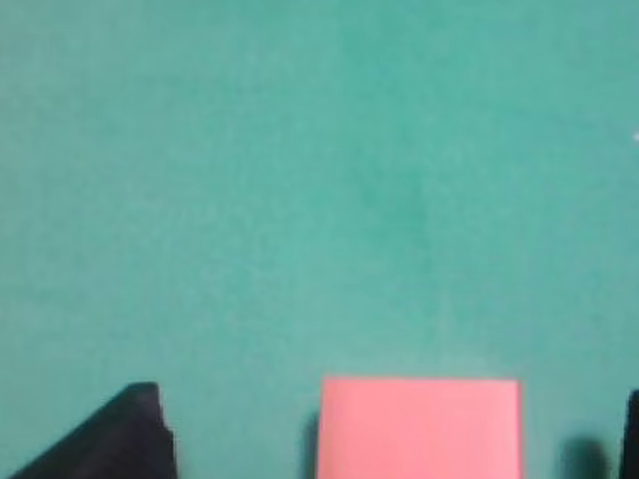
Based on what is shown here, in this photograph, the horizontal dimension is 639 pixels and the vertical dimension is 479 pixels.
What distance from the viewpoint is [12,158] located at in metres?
0.18

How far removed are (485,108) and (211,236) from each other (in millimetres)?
61

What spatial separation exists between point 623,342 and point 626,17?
71 millimetres

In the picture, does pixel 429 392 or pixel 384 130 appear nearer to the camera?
pixel 429 392

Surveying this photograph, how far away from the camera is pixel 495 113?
0.17 metres

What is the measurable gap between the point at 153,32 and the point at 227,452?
88 mm

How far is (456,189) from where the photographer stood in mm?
162

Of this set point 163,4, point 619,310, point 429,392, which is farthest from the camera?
point 163,4

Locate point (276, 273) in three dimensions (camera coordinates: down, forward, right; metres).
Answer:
(0.006, 0.163, -0.008)

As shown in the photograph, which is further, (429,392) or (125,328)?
(125,328)

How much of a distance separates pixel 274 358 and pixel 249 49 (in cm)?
6.5

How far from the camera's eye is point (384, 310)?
0.16 meters

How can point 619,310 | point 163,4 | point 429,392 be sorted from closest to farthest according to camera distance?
point 429,392 → point 619,310 → point 163,4

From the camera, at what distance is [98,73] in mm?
178

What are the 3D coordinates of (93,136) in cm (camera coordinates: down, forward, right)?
(-2.1, 17.5, -4.6)

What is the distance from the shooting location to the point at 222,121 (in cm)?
17.2

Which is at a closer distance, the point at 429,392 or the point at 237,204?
the point at 429,392

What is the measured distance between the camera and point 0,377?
166 millimetres

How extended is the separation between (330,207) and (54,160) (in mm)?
58

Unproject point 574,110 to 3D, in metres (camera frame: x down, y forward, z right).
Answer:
(-0.026, 0.164, 0.052)

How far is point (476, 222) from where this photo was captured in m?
0.16

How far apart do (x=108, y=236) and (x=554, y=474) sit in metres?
0.10

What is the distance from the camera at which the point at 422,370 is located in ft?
0.51
